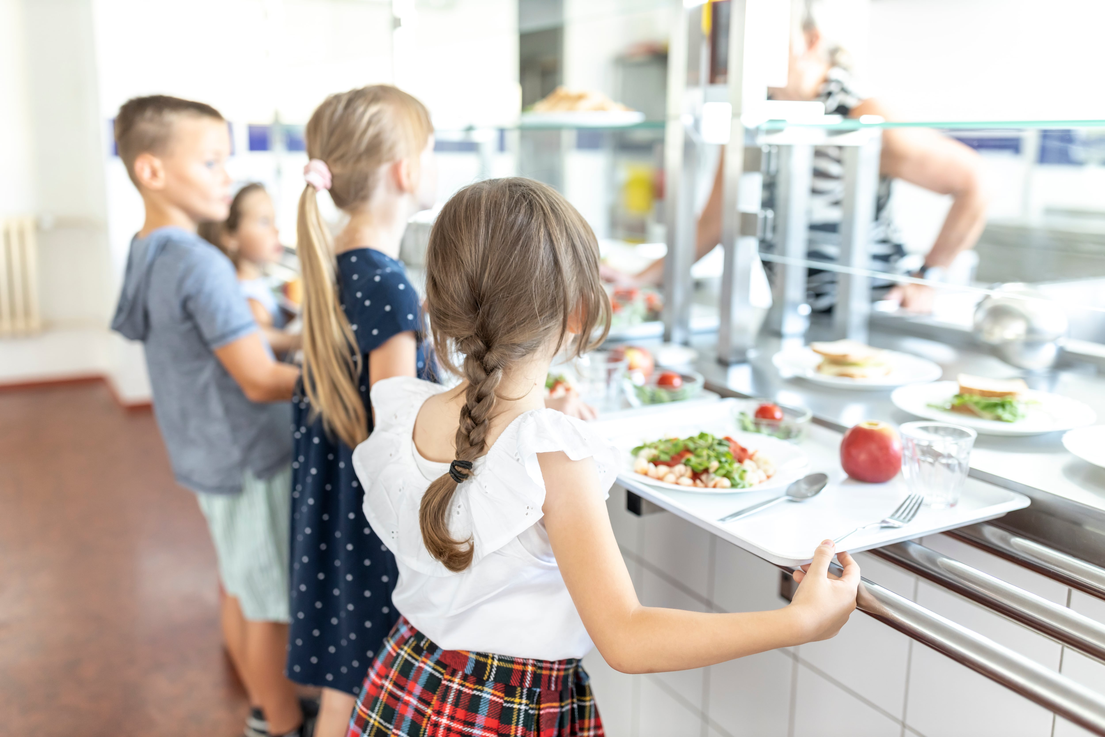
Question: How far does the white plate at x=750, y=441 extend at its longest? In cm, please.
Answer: The actual length of the white plate at x=750, y=441 is close to 22.8 centimetres.

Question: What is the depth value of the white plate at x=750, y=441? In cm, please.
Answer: The white plate at x=750, y=441 appears at a camera distance of 162.7 centimetres.

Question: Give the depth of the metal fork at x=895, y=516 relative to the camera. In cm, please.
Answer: The metal fork at x=895, y=516 is at a depth of 139.1 centimetres.

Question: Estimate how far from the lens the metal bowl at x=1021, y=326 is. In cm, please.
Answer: Seen from the camera, the metal bowl at x=1021, y=326 lies at a depth of 180.6 centimetres.

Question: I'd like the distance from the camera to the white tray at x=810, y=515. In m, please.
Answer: The white tray at x=810, y=515 lies at roughly 1.428 metres from the camera.

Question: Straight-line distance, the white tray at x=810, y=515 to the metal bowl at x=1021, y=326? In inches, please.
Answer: The distance separating the white tray at x=810, y=515 and the metal bowl at x=1021, y=326 is roughly 22.0 inches.

